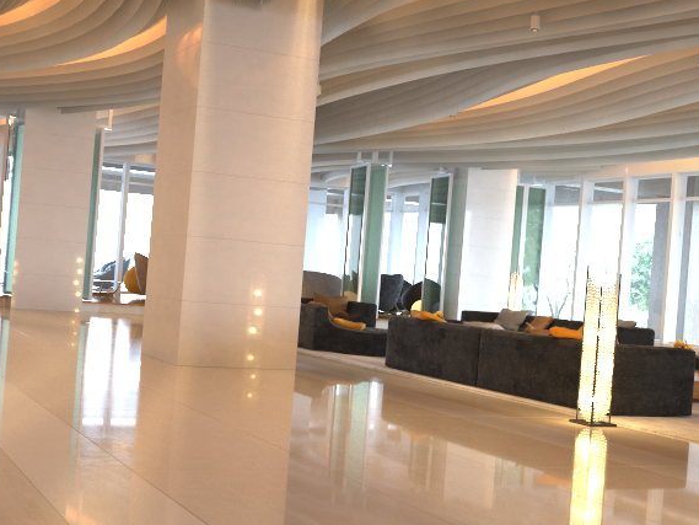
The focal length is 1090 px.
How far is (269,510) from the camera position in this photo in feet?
14.2

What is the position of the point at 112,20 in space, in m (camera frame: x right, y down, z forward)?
(-2.75, -2.81, 12.60)

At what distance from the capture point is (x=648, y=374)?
353 inches

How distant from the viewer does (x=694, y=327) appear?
67.8ft

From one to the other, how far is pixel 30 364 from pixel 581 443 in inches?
191

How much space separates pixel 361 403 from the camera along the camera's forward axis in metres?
8.40

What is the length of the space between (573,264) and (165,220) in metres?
14.6

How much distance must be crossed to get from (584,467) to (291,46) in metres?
6.09

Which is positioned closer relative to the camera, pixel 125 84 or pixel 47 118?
pixel 125 84

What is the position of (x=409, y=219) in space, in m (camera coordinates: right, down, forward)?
(1.68, -1.20, 30.62)

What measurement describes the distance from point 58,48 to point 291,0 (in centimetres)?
459

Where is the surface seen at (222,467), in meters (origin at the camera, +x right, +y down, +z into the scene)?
(-0.61, 0.98, 5.19)

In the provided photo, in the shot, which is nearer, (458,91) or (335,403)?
(335,403)

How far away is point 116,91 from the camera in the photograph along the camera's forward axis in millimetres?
17106

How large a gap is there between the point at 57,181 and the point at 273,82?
9.60m

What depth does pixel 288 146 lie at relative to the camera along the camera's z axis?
35.7 ft

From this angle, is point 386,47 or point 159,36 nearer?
point 386,47

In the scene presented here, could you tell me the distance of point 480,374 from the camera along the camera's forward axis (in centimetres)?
1038

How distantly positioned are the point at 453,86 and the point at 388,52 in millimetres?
2979

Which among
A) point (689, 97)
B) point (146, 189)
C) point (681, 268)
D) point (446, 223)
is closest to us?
point (689, 97)

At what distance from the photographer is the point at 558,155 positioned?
20.4 metres

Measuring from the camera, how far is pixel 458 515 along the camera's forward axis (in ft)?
14.9

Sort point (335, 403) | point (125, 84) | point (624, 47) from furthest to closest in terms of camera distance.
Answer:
point (125, 84), point (624, 47), point (335, 403)
